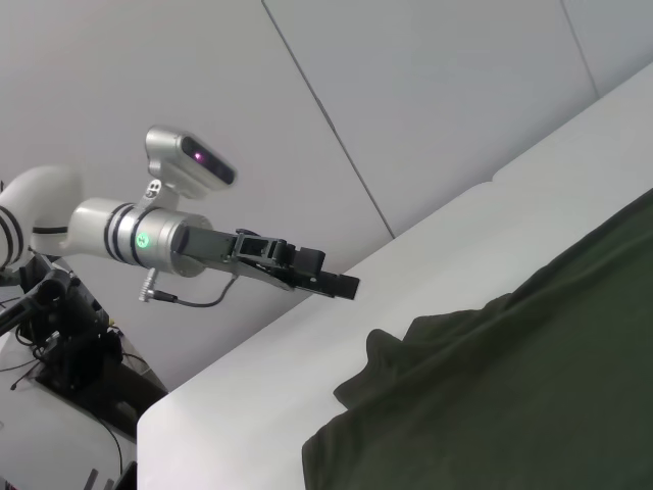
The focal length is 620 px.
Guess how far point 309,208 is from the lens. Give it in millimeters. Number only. 856
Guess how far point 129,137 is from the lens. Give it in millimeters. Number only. 769
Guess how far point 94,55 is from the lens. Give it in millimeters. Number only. 735
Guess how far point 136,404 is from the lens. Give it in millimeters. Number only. 1716
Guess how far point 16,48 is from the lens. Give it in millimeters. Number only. 710
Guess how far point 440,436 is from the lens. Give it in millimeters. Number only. 479
